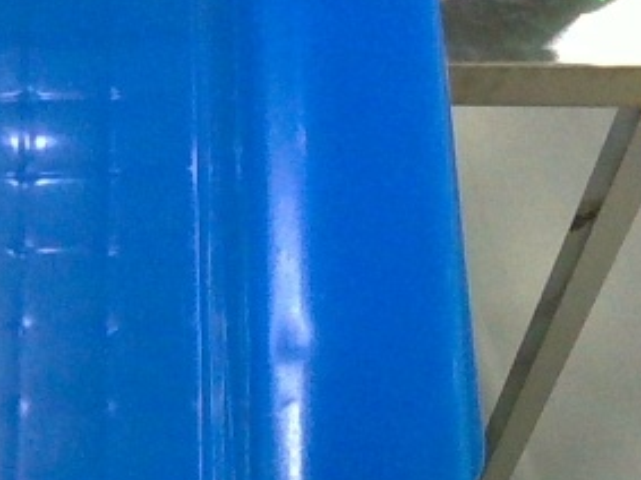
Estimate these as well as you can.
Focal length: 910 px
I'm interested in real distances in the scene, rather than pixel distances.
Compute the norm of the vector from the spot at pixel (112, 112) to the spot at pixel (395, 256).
7.4 inches
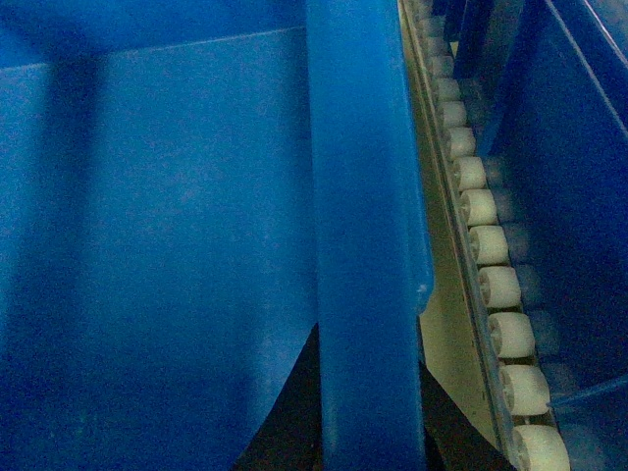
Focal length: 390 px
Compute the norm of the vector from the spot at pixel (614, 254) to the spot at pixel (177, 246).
8.8 inches
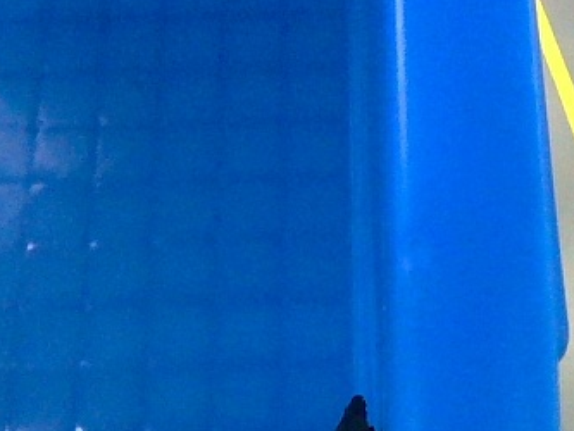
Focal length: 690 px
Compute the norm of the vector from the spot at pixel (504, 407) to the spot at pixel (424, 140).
1.1 inches
